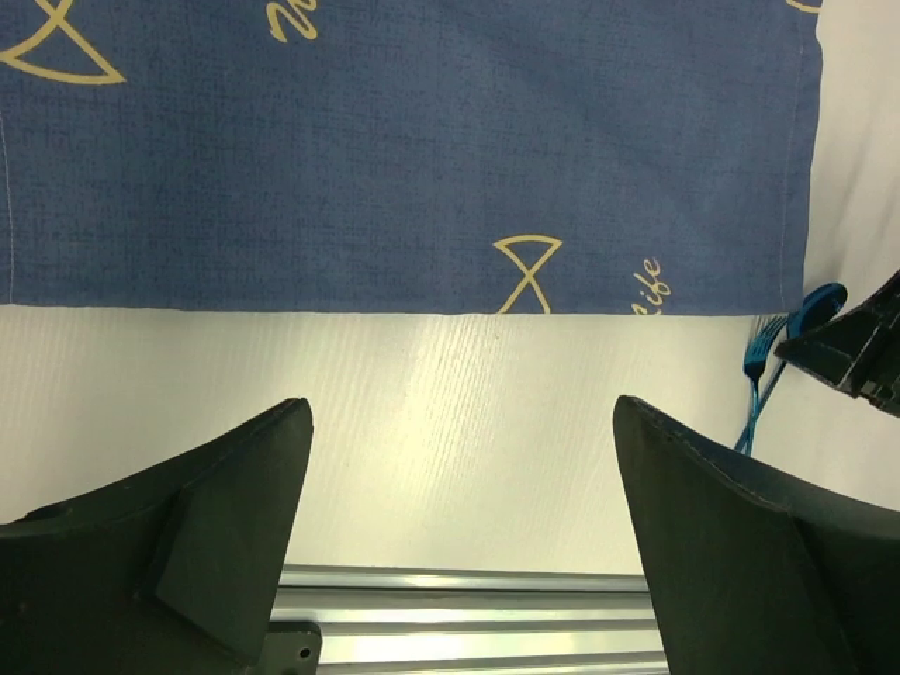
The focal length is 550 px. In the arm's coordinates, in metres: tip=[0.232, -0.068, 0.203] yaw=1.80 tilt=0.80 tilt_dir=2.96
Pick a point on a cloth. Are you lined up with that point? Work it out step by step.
Cloth: at (324, 155)
Where the gripper would land if lowered straight down: (342, 327)
Error right in the image: about -0.007 m
Error up in the image: about 0.097 m
Image right, in the arm's axes = (cos(yaw), sin(yaw)) = (cos(1.80), sin(1.80)) = (-0.227, 0.974)
Image up, in the arm's axes = (-sin(yaw), cos(yaw)) = (-0.974, -0.227)
Move = error right * image right + error up * image up = -0.007 * (-0.227, 0.974) + 0.097 * (-0.974, -0.227) = (-0.093, -0.029) m
New position = tip + move = (0.232, -0.068) + (-0.093, -0.029) = (0.139, -0.097) m
Distance to move = sqrt((-0.093)^2 + (-0.029)^2) = 0.097 m
Lined up (within 0.02 m)? 0.097 >= 0.02, so no
